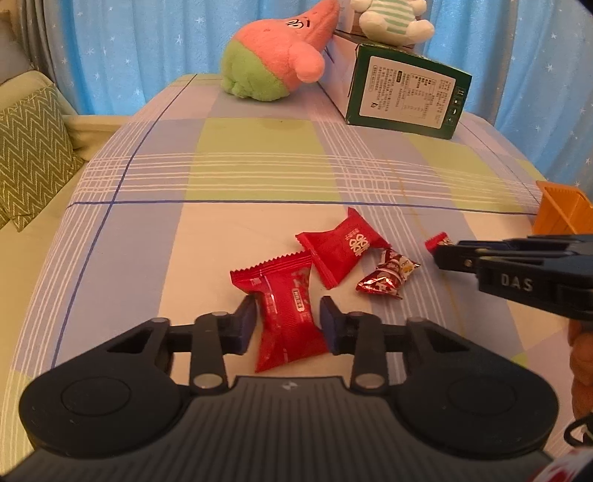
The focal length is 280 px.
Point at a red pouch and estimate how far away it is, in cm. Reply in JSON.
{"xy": [291, 337], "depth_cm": 13.7}
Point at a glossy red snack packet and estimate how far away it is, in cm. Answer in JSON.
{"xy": [394, 270], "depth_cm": 18.7}
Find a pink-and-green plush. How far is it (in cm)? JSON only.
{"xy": [268, 57], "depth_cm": 34.1}
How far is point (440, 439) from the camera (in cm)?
3.7
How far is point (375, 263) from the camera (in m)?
0.210
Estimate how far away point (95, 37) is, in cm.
61.9
